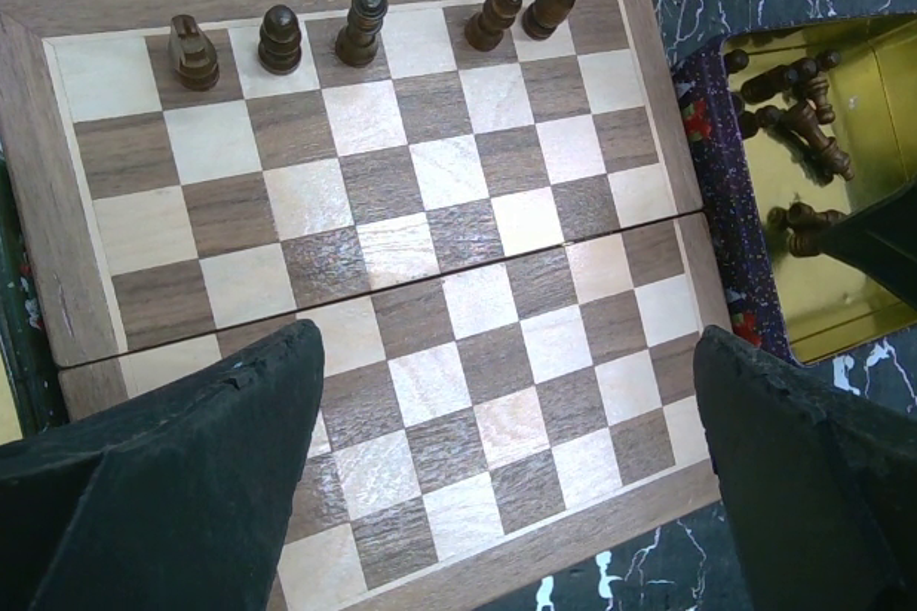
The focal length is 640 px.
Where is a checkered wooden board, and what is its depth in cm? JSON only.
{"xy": [508, 384], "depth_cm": 28.7}
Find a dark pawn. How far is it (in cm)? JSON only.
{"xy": [490, 21], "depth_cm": 27.4}
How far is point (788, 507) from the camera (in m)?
0.10
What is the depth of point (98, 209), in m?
0.24
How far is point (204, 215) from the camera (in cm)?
25.0
